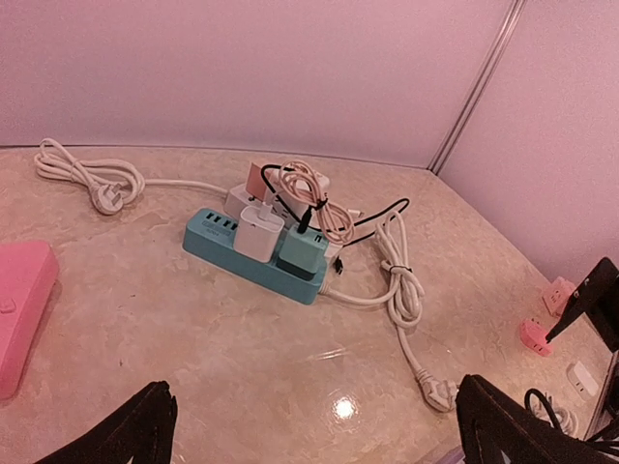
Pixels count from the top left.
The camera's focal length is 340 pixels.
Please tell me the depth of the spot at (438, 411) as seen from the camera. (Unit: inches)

Approximately 11.8 inches.

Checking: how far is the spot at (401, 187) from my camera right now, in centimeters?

Maybe 75.2 centimeters.

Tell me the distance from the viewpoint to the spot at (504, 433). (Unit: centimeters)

The camera is 6.5 centimeters from the spot at (504, 433).

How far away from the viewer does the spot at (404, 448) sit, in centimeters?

It's about 25.7 centimeters away.

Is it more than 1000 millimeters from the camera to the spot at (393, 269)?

no

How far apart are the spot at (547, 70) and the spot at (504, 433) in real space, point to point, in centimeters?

Somewhere around 96.8 centimeters.

